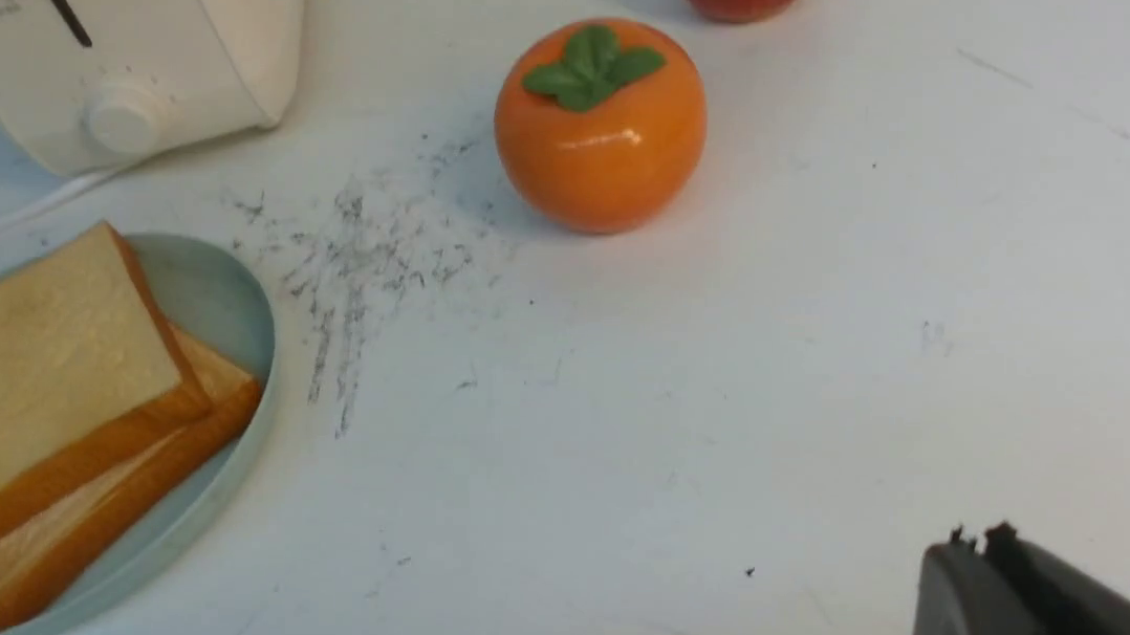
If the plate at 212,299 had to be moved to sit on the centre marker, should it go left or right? right
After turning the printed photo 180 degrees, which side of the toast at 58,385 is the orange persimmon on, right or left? left
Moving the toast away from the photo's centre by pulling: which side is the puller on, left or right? left
